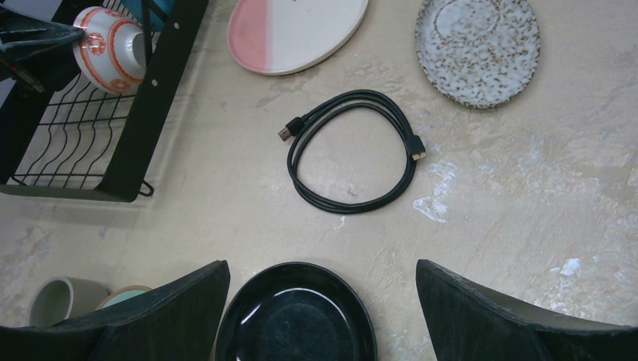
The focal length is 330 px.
Work out how far pixel (531, 47) is from pixel (108, 235). (in centimetres) 53.7 cm
Work out how far pixel (361, 253) is from pixel (155, 341). (in centimetres) 23.9 cm
Work out how far pixel (136, 101) is from pixel (302, 154). (in centimetres) 21.6 cm
Could you estimate how much farther pixel (531, 47) is from the camera than pixel (214, 303), in centimetres? 18.9 cm
Quick one: depth of pixel (155, 341), in centimetres? 8.1 cm
how far away is pixel (302, 154) from the camera in this shot
(in centimetres) 36.7 cm
